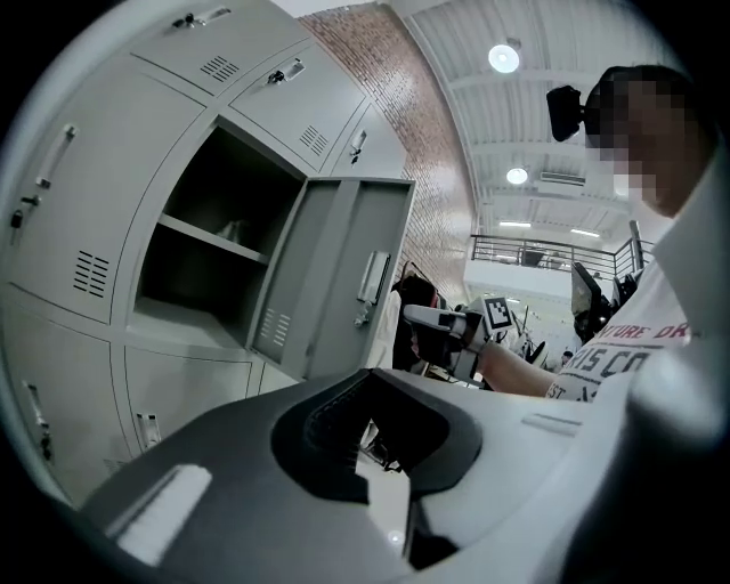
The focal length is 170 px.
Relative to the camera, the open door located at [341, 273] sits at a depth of 30.3cm.
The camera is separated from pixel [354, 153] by 44.6cm.
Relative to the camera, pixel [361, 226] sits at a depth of 31.0cm.
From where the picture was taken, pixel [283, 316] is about 32.4cm away.
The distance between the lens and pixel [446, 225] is 254.0cm.
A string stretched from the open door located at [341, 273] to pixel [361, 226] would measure 9.5cm.
